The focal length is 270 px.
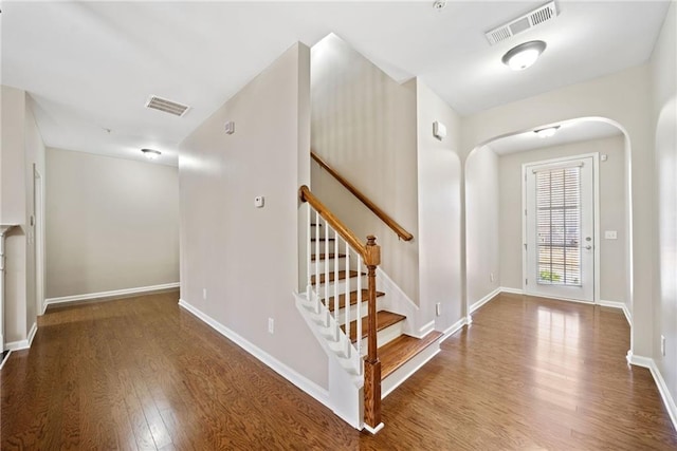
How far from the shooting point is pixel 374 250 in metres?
1.66

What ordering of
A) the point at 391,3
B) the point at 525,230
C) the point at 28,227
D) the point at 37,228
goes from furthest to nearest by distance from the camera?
the point at 525,230, the point at 37,228, the point at 28,227, the point at 391,3

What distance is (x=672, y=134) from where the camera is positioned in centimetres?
171

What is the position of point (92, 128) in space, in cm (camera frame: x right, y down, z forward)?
(-336, -133, 373)

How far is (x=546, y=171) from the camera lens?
4645 millimetres

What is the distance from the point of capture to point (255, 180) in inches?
101

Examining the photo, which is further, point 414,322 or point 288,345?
point 414,322

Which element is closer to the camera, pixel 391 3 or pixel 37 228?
pixel 391 3

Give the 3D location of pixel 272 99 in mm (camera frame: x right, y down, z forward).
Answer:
(-576, -1097, 2383)

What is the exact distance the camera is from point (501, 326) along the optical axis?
3.27 meters

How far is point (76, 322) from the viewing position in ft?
11.6

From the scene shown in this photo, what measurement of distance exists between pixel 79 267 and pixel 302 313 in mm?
5001

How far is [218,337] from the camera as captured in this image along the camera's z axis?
302cm

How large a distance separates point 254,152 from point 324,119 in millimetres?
1204

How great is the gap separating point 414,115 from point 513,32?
891 mm

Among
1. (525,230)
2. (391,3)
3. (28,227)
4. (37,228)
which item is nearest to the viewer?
(391,3)

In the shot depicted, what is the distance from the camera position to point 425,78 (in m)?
2.59

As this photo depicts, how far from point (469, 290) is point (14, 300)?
519 cm

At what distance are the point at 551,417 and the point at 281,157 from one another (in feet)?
8.47

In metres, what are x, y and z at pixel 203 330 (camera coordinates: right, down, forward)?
(-1.59, 1.24, 3.23)

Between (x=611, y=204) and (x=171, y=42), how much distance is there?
5824 millimetres

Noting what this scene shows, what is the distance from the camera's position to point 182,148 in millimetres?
4266
